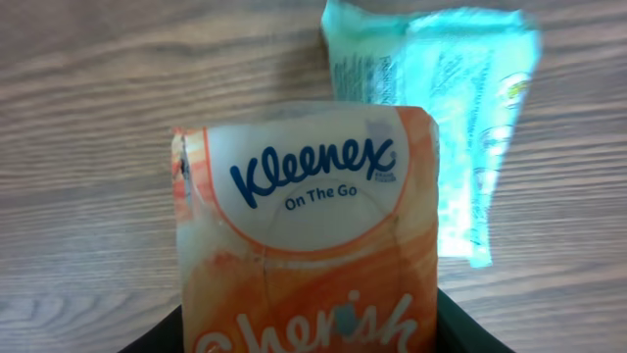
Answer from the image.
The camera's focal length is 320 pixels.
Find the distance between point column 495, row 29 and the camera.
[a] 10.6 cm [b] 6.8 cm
a
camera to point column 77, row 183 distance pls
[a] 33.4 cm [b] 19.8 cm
b
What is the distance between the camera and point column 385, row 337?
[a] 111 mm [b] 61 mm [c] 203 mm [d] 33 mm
b
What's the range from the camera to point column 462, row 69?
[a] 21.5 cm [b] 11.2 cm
b
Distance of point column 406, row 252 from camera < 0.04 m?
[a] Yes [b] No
b
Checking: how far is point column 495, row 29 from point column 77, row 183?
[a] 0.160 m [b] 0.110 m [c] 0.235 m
c
